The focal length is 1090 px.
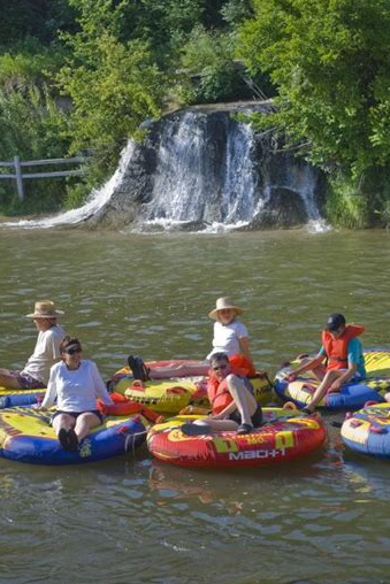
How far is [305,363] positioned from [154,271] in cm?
939

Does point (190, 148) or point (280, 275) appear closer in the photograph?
point (280, 275)

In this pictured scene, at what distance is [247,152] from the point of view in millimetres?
28772

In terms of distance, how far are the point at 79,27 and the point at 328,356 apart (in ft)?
97.9

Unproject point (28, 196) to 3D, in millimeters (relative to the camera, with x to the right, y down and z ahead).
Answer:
(-5165, -2975, 33772)

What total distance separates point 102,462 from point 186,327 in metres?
5.90

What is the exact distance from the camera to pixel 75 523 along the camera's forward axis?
30.9 ft

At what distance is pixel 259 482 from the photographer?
10.3 meters

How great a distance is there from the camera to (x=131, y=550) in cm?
879

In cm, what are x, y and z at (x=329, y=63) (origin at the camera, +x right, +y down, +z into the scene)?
(312, -529, 2513)

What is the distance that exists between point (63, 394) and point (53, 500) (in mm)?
1505

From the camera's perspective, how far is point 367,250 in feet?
77.0

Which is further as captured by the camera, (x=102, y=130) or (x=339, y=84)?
(x=102, y=130)

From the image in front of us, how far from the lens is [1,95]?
35222 millimetres

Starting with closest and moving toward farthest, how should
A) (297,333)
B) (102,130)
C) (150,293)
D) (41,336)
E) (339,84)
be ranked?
(41,336) → (297,333) → (150,293) → (339,84) → (102,130)

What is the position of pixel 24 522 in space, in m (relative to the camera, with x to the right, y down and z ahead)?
(-1.48, 2.00, 9.47)

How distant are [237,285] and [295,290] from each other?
1.20 m

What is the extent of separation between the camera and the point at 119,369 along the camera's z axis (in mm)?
14348

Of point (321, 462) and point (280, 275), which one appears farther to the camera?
point (280, 275)

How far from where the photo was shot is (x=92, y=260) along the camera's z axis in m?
23.8

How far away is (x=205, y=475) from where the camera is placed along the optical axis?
10.5 meters

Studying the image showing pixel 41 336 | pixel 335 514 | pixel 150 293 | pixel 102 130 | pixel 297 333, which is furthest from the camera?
pixel 102 130

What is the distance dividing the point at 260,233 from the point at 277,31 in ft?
16.2
